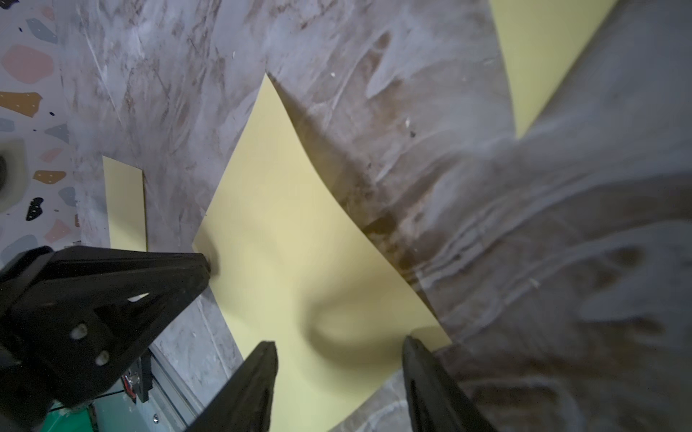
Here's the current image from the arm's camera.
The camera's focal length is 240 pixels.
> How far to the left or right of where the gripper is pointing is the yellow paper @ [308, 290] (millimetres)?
left by 18
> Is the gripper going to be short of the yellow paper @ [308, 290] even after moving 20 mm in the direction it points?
Yes
